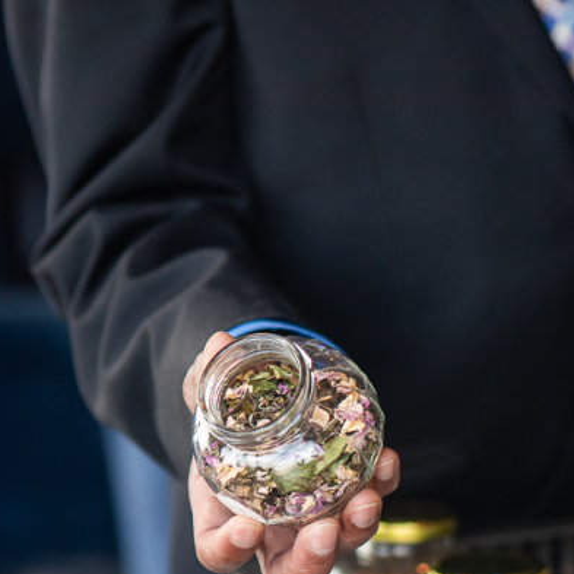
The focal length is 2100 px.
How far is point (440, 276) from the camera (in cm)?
118.2
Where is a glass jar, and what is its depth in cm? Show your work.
Pixel: (285, 428)
Edges: (218, 352), (348, 498)
Size in pixels = √((348 - 218)² + (498 - 352)²) = 195 px
Actual size ≈ 8.2 cm
Depth = focal length · actual size / size in pixels = 2100 · 8.2 / 195 = 88.3 cm
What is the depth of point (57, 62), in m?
1.075
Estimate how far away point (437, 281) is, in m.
1.182
